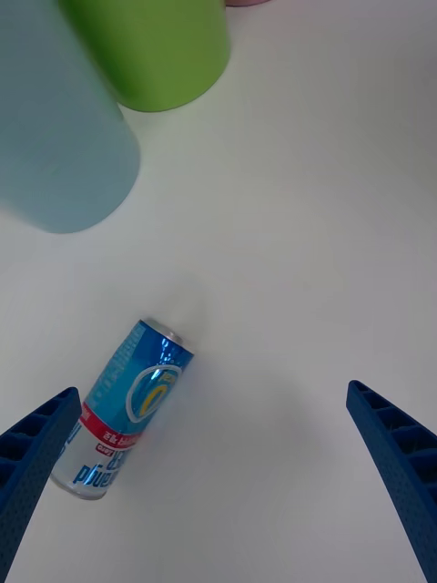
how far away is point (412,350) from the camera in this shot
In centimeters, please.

24.7 centimeters

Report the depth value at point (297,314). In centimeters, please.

27.8 centimeters

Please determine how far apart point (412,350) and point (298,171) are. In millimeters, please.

175 millimeters

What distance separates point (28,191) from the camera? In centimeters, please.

28.9 centimeters

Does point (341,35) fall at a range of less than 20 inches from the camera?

yes

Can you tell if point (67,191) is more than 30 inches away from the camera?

no

